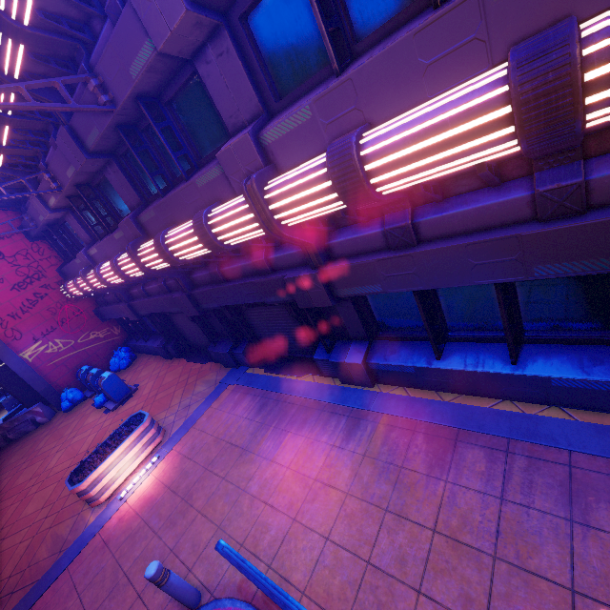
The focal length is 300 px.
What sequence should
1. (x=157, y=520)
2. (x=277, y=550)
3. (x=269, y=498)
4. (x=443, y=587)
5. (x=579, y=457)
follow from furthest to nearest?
(x=157, y=520) > (x=269, y=498) > (x=277, y=550) > (x=579, y=457) > (x=443, y=587)

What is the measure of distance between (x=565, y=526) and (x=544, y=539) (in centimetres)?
30

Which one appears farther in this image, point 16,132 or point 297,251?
point 16,132

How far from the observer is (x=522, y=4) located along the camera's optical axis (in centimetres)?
254

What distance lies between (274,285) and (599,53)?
17.6 feet

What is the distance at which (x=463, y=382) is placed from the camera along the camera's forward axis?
5.41 m

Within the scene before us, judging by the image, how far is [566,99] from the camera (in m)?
2.29

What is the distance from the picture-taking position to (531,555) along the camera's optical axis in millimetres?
3502

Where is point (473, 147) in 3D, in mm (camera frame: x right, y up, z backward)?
(1584, 1485, -2871)

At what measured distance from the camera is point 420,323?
19.8 feet

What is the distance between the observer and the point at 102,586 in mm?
5645

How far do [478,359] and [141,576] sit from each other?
7087 millimetres

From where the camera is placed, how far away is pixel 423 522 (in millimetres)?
4227

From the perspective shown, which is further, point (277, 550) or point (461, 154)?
point (277, 550)

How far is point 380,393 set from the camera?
6477 mm

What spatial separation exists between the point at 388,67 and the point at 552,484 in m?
5.43

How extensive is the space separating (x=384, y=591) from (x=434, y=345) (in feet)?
11.6

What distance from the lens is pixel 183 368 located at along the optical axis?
12109 millimetres

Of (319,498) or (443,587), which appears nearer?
(443,587)

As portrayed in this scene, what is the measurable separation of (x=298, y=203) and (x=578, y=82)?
115 inches

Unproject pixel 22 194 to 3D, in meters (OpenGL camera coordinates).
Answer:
(-7.88, 3.07, -8.51)

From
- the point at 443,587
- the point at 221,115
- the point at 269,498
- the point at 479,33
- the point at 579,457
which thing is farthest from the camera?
the point at 269,498

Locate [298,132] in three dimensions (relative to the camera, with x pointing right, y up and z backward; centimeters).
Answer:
(-9, 239, -423)
